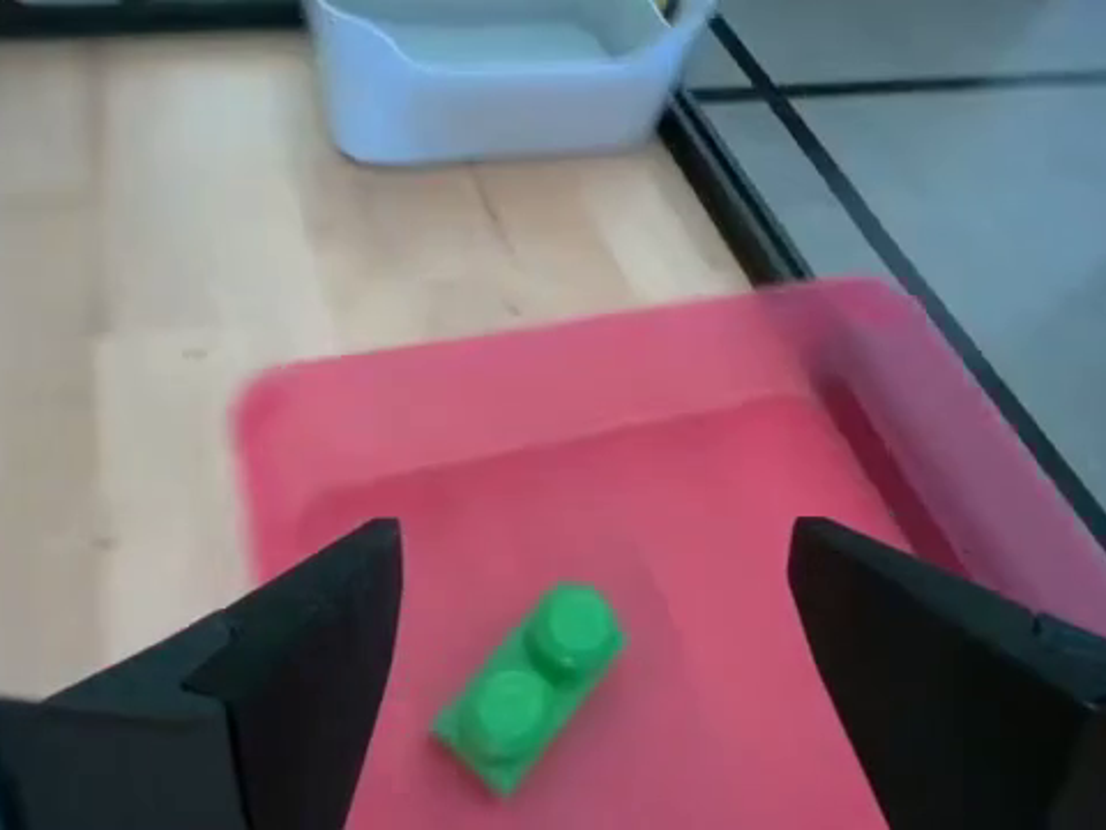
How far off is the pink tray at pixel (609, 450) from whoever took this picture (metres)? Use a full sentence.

The z-distance from the camera to the pink tray at pixel (609, 450) is 0.292 m.

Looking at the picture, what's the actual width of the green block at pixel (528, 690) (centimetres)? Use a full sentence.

The green block at pixel (528, 690) has a width of 2.9 cm.

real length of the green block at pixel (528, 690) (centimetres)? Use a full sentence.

From one end to the other, the green block at pixel (528, 690) is roughly 6.0 cm.

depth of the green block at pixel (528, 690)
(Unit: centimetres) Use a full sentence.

The depth of the green block at pixel (528, 690) is 20.5 cm.

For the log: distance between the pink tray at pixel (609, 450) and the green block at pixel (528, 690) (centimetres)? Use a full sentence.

In the real scene, the pink tray at pixel (609, 450) and the green block at pixel (528, 690) are separated by 11.2 cm, point to point.

